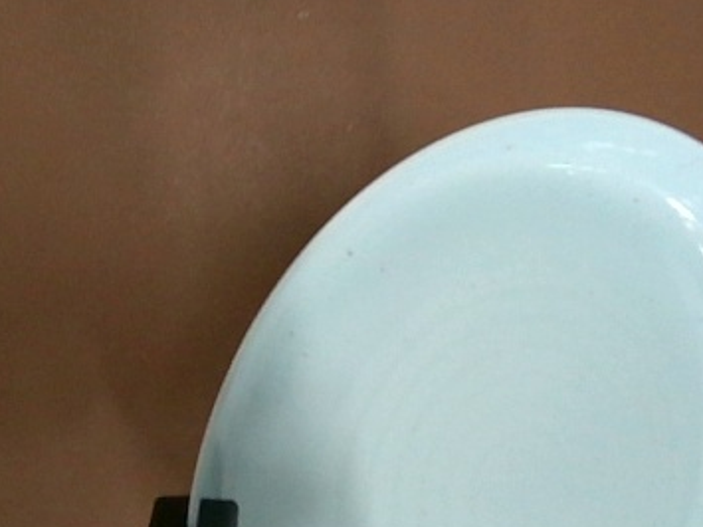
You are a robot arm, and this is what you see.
Operator: How far from the camera would you say the surface at 50,375 is?
Robot: 28.4 cm.
Operator: Okay, how far behind the surface at 488,468 does the surface at 181,256 sit?
Robot: 11.7 cm.
Operator: Estimate how far from the lens the surface at 438,18 is.
Robot: 31.1 cm.
